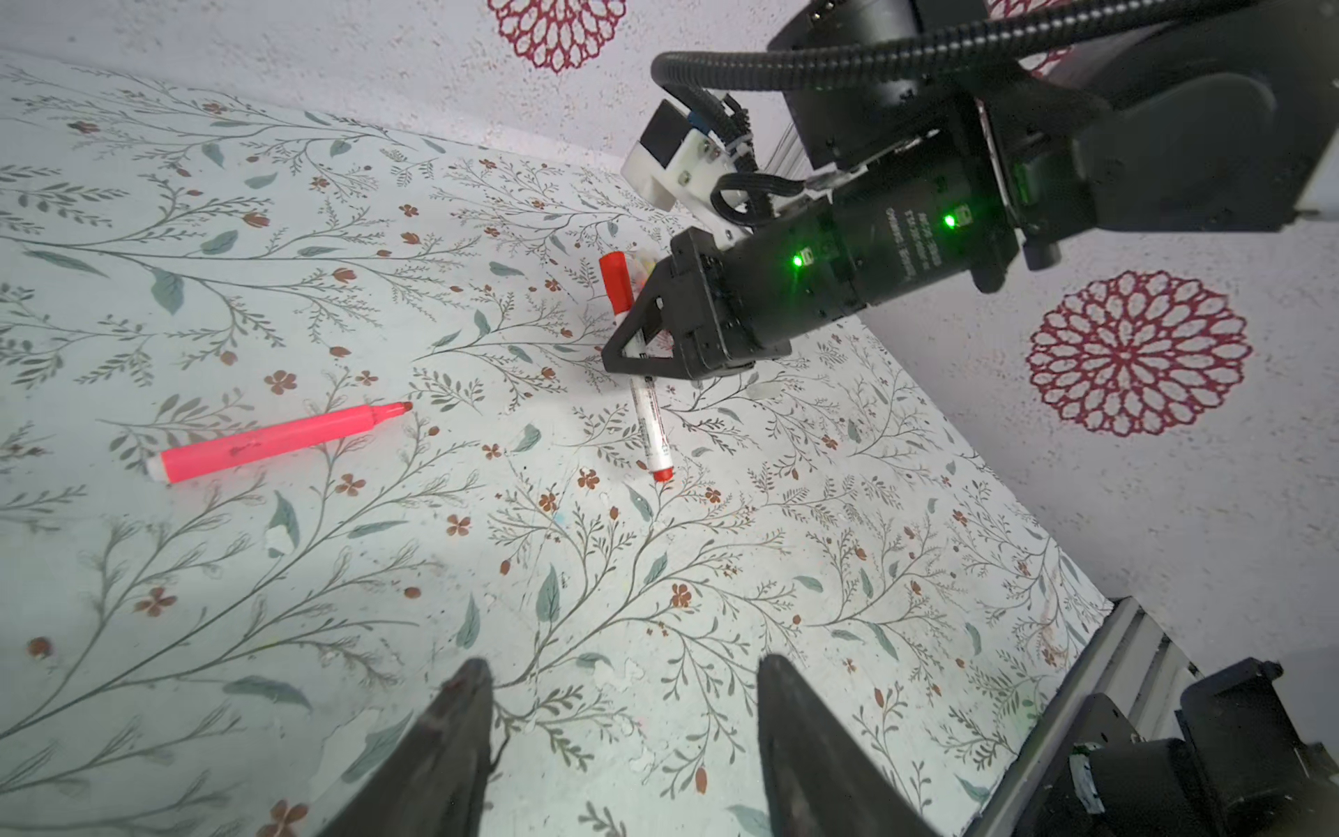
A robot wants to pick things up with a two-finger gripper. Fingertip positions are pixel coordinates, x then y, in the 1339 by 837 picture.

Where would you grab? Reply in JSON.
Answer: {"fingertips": [[290, 416], [310, 466]]}

